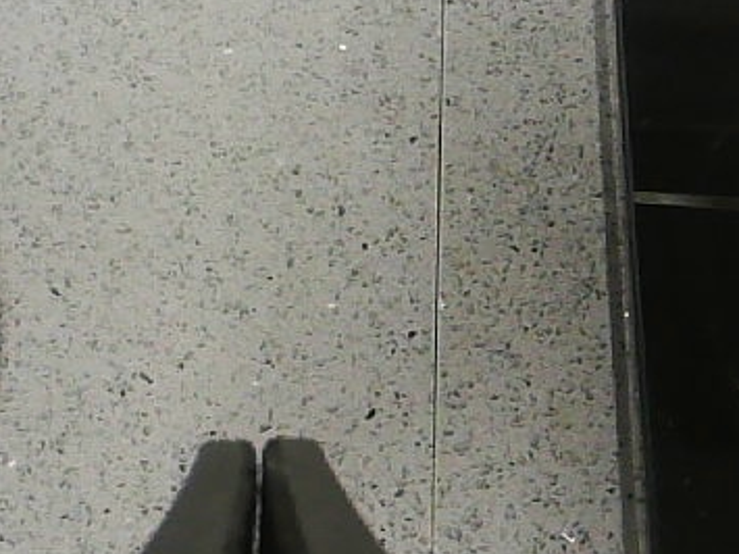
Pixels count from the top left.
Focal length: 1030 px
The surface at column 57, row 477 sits 29 cm from the camera.
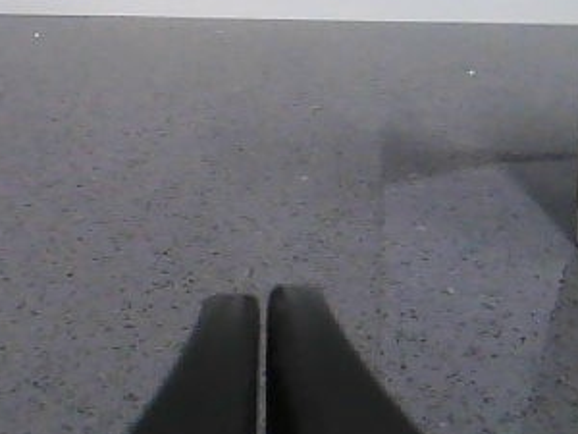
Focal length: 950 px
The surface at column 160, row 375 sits 31 cm from the camera.
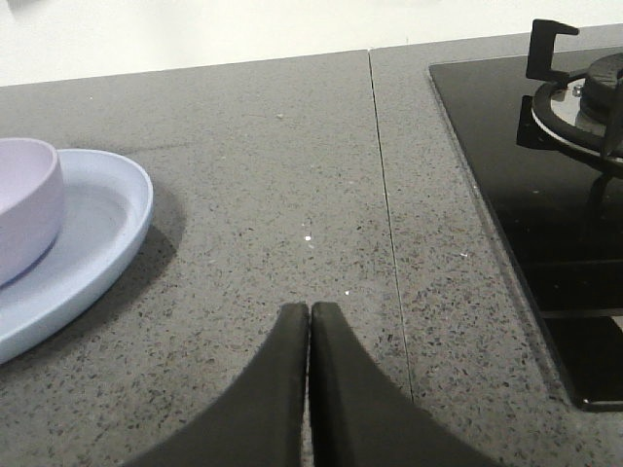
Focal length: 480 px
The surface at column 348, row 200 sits 31 cm from the camera.
